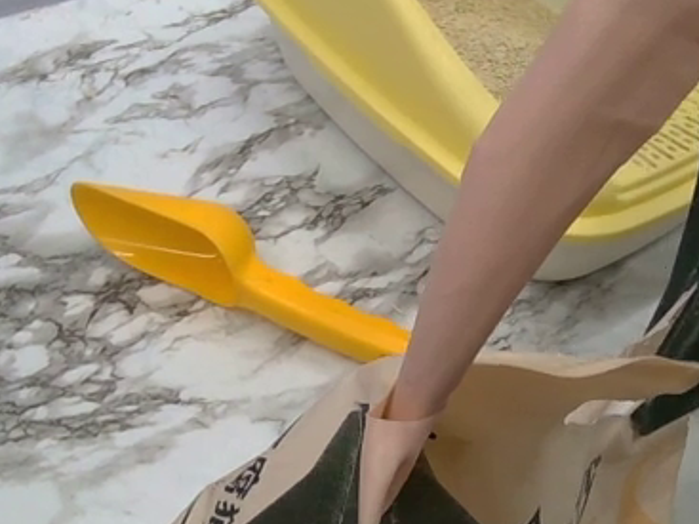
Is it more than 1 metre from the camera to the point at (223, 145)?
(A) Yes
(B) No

(B) No

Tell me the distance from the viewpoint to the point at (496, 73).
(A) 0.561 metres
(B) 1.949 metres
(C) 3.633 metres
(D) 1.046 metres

(A) 0.561 metres

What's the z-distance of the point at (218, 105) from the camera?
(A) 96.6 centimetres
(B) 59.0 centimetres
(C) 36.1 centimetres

(B) 59.0 centimetres

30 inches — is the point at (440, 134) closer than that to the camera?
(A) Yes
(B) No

(A) Yes

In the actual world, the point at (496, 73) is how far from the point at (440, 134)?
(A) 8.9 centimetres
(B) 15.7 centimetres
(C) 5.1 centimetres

(B) 15.7 centimetres

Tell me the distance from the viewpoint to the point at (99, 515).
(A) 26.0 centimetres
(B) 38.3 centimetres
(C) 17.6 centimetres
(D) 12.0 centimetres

(B) 38.3 centimetres

